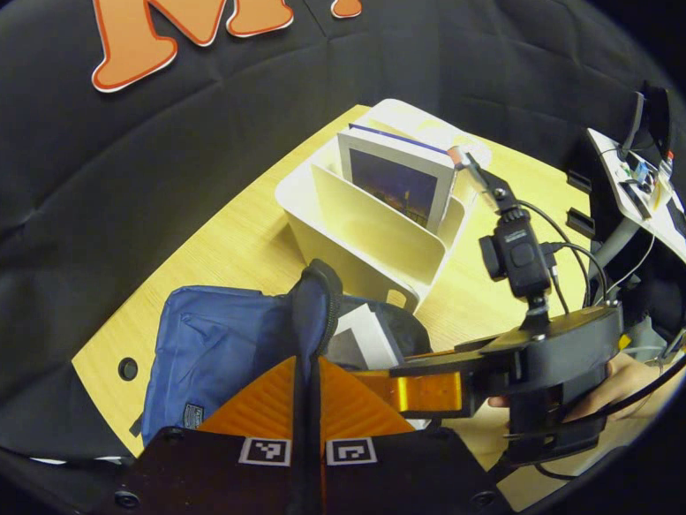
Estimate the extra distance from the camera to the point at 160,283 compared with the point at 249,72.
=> 4.6 inches
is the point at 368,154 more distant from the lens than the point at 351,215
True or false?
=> false
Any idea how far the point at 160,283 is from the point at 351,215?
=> 16.4 inches
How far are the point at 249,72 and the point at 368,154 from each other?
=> 11.3 inches
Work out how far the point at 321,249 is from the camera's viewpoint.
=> 15.9 inches
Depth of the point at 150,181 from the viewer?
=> 14.1 inches
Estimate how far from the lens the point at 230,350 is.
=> 13.5 inches
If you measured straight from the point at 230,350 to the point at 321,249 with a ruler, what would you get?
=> 8.1 inches
